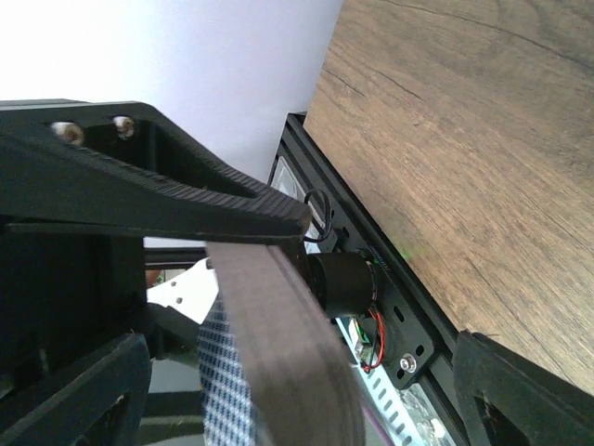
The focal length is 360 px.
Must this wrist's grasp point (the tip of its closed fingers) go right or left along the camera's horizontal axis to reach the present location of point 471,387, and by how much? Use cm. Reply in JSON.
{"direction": "right", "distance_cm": 4.0}

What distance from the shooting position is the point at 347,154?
0.410 meters

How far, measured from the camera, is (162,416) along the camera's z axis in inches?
4.20

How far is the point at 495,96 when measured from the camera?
24.6 cm

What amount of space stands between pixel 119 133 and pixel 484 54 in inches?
10.07

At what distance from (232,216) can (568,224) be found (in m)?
0.209

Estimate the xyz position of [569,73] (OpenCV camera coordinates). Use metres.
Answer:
(0.157, -0.085, 0.205)

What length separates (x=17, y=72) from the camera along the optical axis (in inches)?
16.25

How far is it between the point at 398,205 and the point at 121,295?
0.844ft

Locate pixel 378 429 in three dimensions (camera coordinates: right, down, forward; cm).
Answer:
(7.9, 19.6, 34.1)

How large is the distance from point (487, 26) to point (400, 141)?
0.359 feet

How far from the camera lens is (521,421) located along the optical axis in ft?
0.221

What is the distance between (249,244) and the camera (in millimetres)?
86

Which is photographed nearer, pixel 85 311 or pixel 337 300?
pixel 85 311

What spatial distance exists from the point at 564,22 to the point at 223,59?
383 millimetres

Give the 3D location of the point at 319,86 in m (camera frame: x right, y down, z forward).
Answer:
(0.032, -0.176, 0.469)

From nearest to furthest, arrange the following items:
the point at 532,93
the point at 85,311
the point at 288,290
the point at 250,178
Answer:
the point at 288,290
the point at 250,178
the point at 85,311
the point at 532,93

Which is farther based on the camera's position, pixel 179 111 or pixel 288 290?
pixel 179 111

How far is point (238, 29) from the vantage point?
1.511ft

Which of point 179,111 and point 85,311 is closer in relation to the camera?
point 85,311

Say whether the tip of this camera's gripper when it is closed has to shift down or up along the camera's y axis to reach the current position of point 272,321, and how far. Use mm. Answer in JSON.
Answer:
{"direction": "up", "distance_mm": 18}

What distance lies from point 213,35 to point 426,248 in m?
0.369

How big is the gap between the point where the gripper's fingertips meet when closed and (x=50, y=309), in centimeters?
7.8

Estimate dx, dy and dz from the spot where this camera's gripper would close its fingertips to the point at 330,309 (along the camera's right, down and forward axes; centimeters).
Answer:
(3.0, 4.3, 22.7)

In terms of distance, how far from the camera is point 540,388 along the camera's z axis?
62mm

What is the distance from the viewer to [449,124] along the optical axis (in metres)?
0.281

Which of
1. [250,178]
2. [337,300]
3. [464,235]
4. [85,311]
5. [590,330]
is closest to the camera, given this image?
[250,178]
